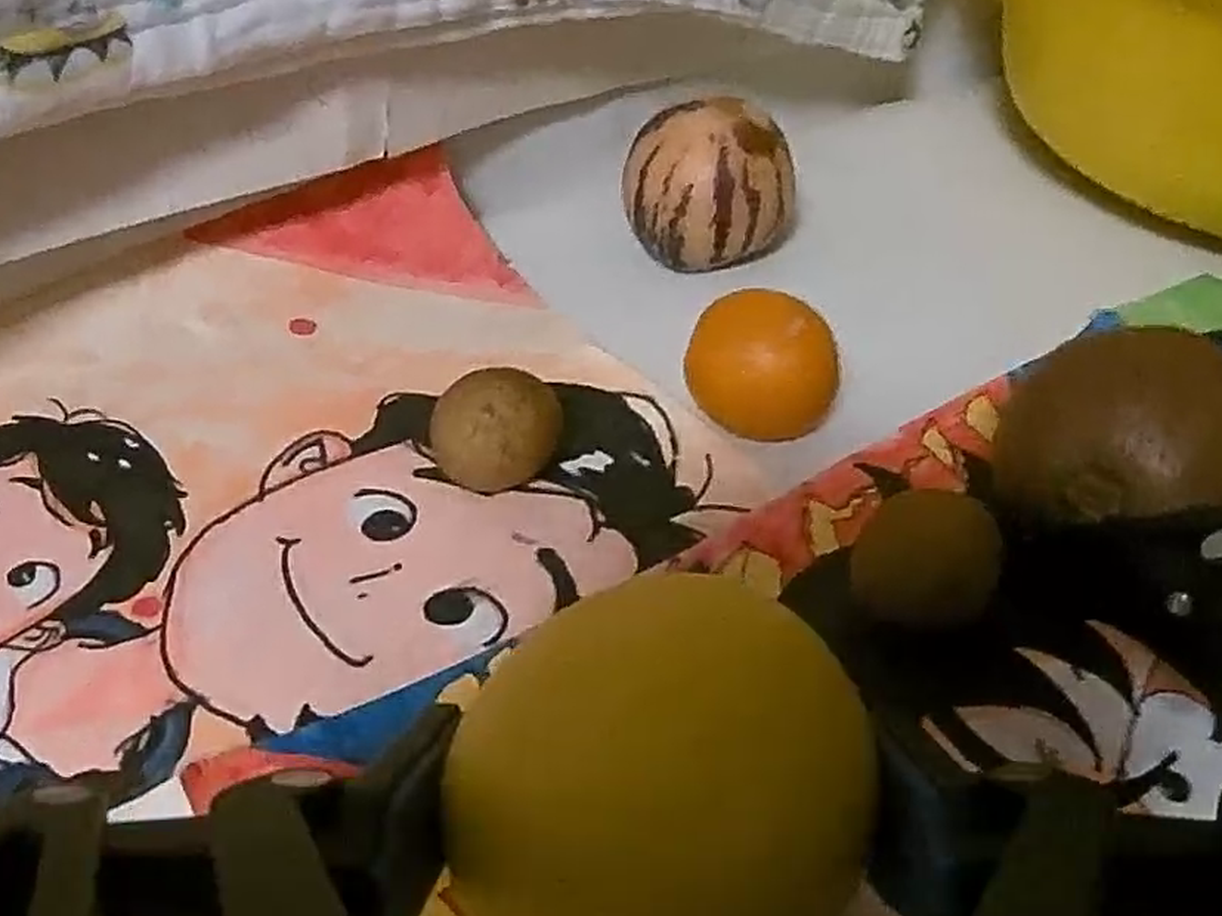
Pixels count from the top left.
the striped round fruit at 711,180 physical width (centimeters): 4.8
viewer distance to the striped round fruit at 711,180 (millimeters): 287
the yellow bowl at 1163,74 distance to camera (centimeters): 29.1
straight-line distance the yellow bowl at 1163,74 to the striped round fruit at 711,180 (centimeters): 14.4
